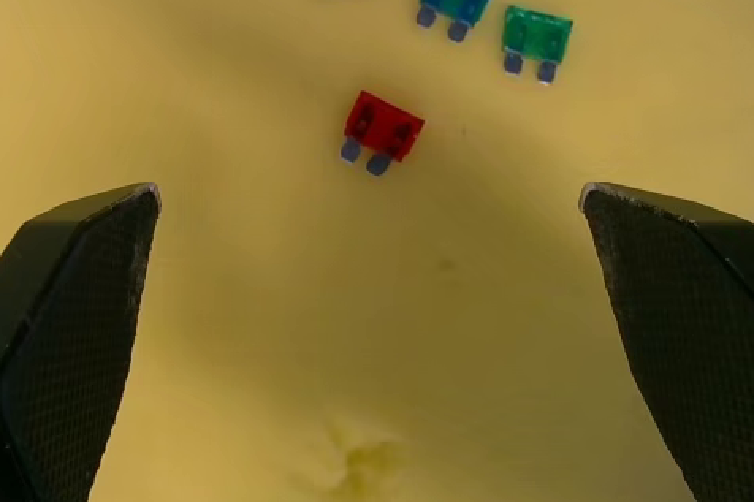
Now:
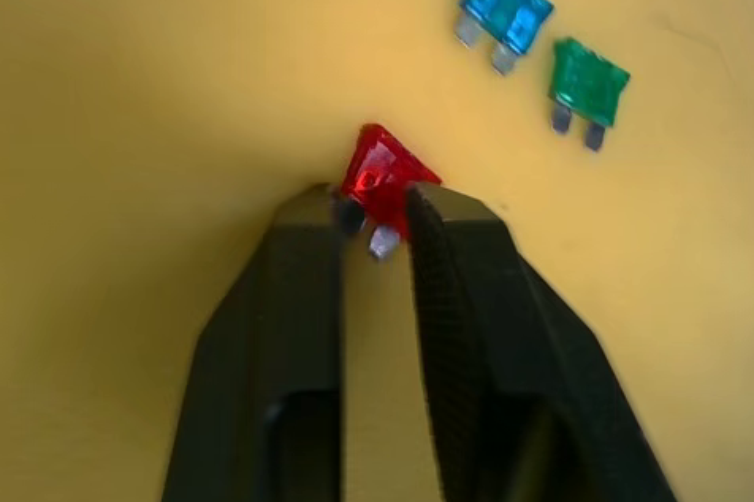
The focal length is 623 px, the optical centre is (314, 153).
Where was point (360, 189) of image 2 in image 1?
[356, 132]
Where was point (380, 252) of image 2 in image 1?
[376, 169]
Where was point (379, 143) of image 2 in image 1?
[360, 100]
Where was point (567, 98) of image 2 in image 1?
[514, 50]
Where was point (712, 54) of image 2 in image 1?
out of view
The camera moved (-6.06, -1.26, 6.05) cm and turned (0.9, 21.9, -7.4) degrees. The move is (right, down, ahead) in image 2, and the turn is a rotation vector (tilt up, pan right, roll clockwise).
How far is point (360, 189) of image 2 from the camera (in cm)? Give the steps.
In image 1: (356, 132)
Lens distortion: small
With the camera's turn undone = (356, 132) rotated by (-0.9, -21.9, 7.4) degrees = (114, 131)
Parallax in x = 114 - 360 = -246 px
Pixels from centre = 114 - 314 = -200 px
Depth = (focal length * move right - pixels from centre * move ahead) / parallax = (623 * (-6.06) - (-200) * 6.05) / (-246) = (-3775.38 - (-1210)) / (-246) = -2565.38 / (-246) = 10.4 cm
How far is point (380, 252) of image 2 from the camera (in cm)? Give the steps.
In image 1: (376, 169)
Lens distortion: small
With the camera's turn undone = (376, 169) rotated by (-0.9, -21.9, 7.4) degrees = (130, 172)
Parallax in x = 130 - 380 = -250 px
Pixels from centre = 130 - 314 = -184 px
Depth = (focal length * move right - pixels from centre * move ahead) / parallax = (623 * (-6.06) - (-184) * 6.05) / (-250) = (-3775.38 - (-1113.2)) / (-250) = -2662.18 / (-250) = 10.6 cm
